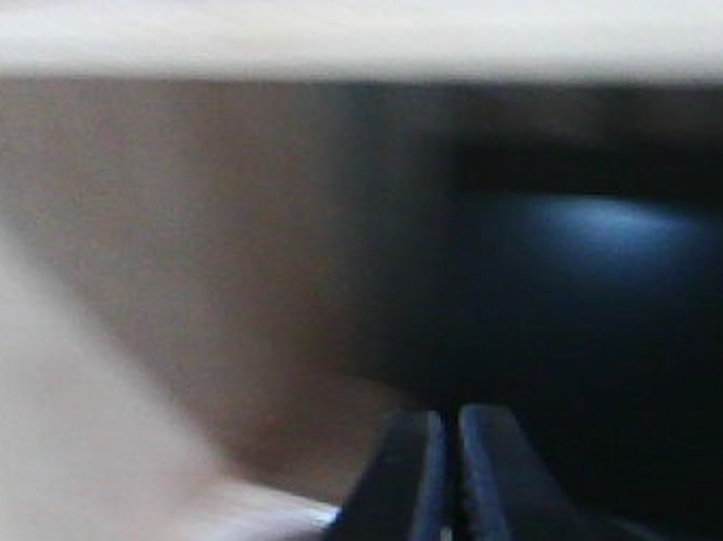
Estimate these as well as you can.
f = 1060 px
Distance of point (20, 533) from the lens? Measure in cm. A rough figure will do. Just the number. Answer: 56
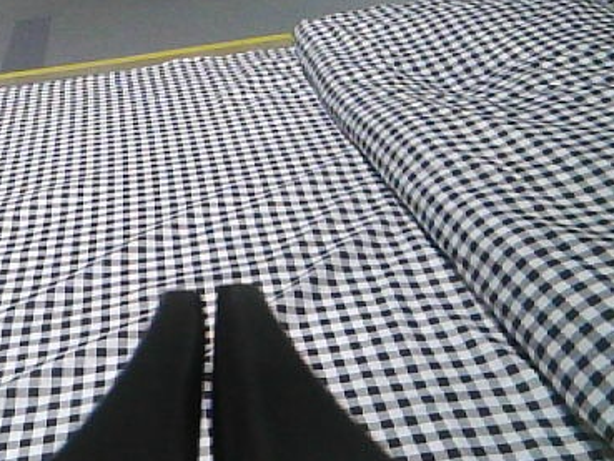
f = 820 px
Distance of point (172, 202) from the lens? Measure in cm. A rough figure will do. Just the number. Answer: 106
